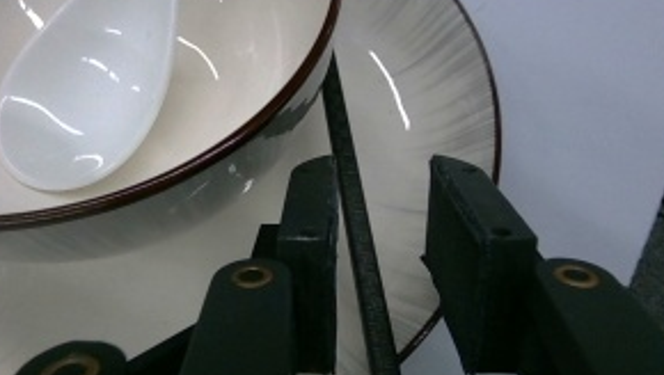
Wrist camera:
(1) Along the viewing direction, how far away is the spot at (621, 26)? Measure in inches.
Solution: ~7.5 inches
(2) In terms of distance to the camera, which is greater: the spot at (85, 124) or the plate at pixel (429, 65)?
Solution: The plate at pixel (429, 65)
(3) From where this photo was taken, how far away is the spot at (214, 250)? Measure in inches.
Solution: ~5.6 inches
(4) The spot at (273, 120) or the spot at (520, 204), farther from camera?
Solution: The spot at (520, 204)
(5) Say which is nearer to the lens: the spot at (298, 252) or the spot at (367, 373).
Solution: The spot at (298, 252)
